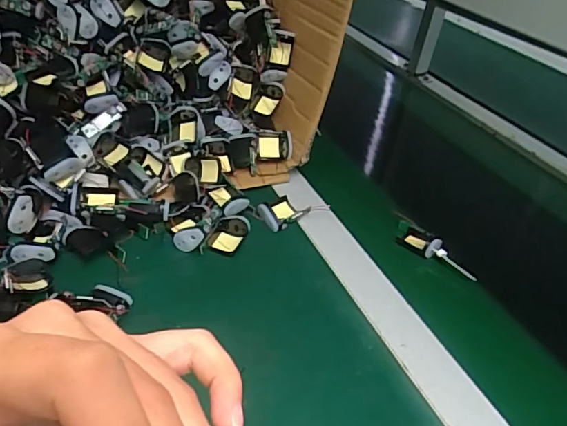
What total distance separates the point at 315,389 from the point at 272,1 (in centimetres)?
45.1

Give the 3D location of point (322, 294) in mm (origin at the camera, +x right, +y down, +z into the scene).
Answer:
(38, 78, 458)

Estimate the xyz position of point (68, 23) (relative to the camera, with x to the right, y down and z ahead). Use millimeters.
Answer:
(-220, -193, 489)

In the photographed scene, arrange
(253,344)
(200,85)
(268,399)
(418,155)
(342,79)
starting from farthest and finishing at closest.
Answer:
(342,79)
(418,155)
(200,85)
(253,344)
(268,399)

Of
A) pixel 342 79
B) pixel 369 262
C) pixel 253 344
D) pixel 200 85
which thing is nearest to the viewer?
pixel 253 344

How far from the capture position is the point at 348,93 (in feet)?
3.890

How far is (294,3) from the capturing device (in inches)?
22.16

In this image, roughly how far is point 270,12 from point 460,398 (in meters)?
0.453

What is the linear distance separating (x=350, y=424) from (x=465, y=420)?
8.9cm

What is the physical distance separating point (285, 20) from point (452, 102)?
1.402 feet

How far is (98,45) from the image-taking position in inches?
19.84

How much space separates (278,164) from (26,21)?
308mm

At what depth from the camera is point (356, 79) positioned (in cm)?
115.3

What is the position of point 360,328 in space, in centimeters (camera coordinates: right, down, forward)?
(6.8, 10.2, 42.7)

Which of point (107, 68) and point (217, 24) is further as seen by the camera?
point (217, 24)

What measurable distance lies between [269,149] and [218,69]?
0.117 m

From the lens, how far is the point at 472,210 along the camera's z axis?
84.4 centimetres

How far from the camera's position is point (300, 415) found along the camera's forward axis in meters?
0.352

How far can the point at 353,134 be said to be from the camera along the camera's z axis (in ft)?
3.971

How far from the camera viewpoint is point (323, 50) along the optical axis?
525 mm

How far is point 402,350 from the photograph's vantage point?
1.358ft

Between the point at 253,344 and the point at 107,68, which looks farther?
the point at 107,68

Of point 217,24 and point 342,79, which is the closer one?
point 217,24
